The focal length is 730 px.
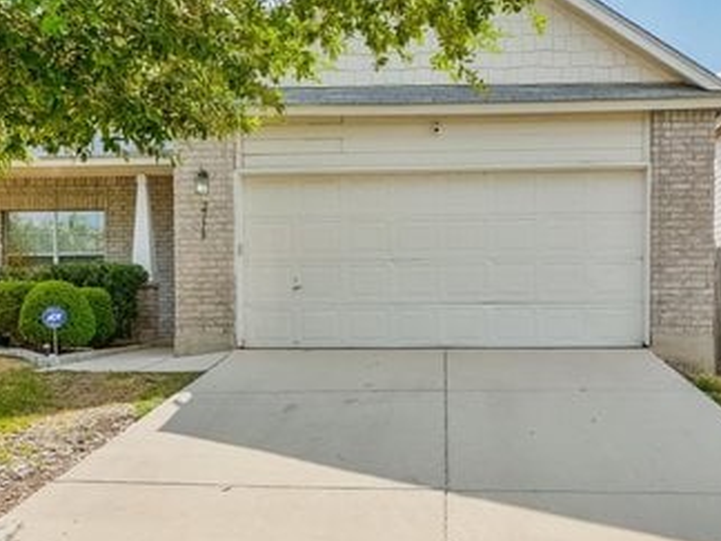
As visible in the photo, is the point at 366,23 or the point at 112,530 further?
the point at 366,23

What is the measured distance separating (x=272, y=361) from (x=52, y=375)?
2525mm

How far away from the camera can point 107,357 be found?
401 inches

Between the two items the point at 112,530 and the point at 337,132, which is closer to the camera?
the point at 112,530

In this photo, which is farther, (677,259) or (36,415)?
(677,259)

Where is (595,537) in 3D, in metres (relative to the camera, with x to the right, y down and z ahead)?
(1.33, 1.51, 3.90)

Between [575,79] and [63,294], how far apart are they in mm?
7368

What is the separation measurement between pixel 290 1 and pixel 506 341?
517cm

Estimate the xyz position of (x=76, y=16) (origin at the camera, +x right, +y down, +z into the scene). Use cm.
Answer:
(-155, -138, 433)

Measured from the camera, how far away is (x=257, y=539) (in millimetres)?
4033

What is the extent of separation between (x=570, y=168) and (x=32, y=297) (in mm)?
7206

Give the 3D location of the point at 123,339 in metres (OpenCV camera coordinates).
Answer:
(-3.79, 1.15, 12.01)

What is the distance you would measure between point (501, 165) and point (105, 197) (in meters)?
7.45

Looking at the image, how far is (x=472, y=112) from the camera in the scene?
9.13m

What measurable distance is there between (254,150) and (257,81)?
3.90 meters

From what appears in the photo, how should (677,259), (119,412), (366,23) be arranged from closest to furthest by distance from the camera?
(366,23) → (119,412) → (677,259)

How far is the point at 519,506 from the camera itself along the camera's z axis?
173 inches

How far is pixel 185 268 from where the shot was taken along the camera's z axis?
382 inches

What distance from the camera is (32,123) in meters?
5.11

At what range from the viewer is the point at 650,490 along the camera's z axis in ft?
15.1

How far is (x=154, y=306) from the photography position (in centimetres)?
1237

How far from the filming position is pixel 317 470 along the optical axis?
516 cm

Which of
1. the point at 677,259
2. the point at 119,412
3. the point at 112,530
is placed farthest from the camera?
the point at 677,259
